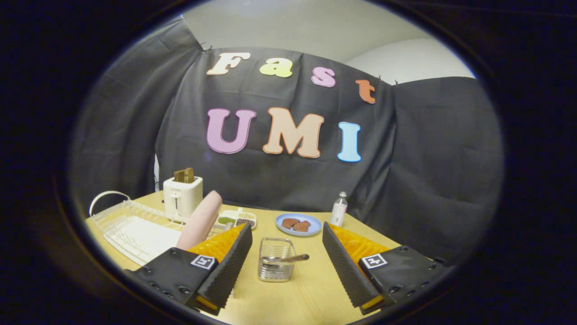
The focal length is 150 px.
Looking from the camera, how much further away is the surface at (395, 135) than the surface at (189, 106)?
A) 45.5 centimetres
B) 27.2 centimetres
A
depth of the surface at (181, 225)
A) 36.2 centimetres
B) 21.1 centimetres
A
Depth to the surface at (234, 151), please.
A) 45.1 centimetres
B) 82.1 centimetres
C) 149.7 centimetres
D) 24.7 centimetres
B
